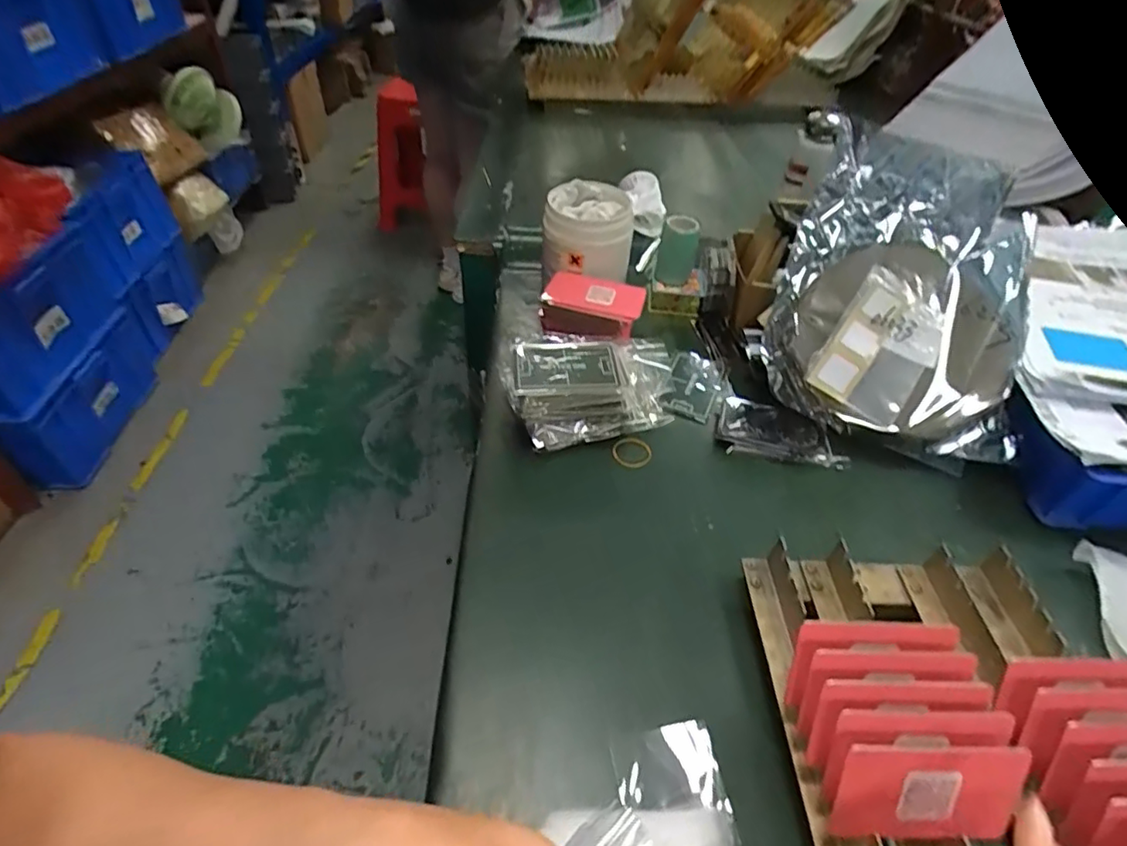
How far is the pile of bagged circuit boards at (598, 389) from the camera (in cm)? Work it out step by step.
Edges: (503, 379), (672, 376)
Actual span ~ 14.7 cm
Span in the image = sqrt((672 - 503)**2 + (379 - 376)**2) = 169 px
Focal length ~ 580 px
Distance = focal length * actual span / span in the image = 580 * 14.7 / 169 = 50.4 cm
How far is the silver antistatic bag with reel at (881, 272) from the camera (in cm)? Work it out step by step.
Edges: (988, 159), (887, 445)
Actual span ~ 26.9 cm
Span in the image = sqrt((988 - 887)**2 + (445 - 159)**2) = 303 px
Distance = focal length * actual span / span in the image = 580 * 26.9 / 303 = 51.5 cm
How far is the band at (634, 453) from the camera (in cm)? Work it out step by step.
Edges: (611, 453), (652, 453)
Actual span ~ 3.5 cm
Span in the image = 652 - 611 = 41 px
Distance = focal length * actual span / span in the image = 580 * 3.5 / 41 = 49.5 cm
